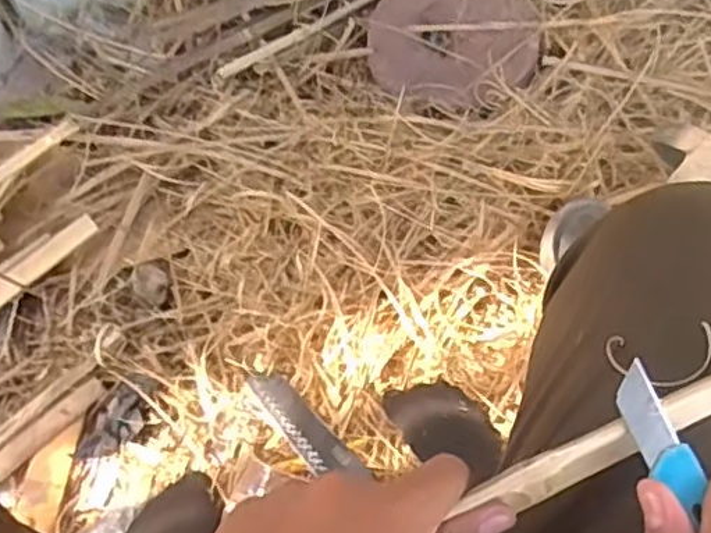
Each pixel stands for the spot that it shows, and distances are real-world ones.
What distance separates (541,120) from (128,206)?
504 mm

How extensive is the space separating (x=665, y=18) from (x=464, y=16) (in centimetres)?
27.0

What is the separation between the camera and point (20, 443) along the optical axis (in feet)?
2.797

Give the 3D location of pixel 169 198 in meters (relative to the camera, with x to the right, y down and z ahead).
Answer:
(-0.224, -0.081, 1.016)

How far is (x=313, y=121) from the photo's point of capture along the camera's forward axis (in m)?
0.994

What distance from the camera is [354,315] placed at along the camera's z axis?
2.820ft

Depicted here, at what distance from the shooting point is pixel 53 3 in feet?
3.705

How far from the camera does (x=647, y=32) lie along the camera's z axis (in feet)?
3.296

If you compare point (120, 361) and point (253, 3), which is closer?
point (120, 361)

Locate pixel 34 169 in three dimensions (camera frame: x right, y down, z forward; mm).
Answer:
(-384, -115, 1030)

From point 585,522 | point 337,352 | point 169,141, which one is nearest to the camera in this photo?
point 585,522

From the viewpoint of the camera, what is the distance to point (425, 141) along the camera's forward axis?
0.927 meters

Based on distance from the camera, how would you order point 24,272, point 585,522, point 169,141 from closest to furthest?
point 585,522
point 24,272
point 169,141

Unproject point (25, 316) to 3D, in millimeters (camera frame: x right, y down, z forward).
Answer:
(-372, 59, 956)

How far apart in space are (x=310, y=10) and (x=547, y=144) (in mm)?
364

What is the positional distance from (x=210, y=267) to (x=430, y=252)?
25.9 cm

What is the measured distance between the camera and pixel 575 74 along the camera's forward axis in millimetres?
972

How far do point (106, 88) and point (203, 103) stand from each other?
150mm

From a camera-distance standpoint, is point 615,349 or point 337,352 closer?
point 615,349

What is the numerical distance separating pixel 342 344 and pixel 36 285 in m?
0.365

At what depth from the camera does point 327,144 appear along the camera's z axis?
975 mm

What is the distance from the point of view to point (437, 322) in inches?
33.58

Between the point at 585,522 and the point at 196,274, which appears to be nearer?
the point at 585,522
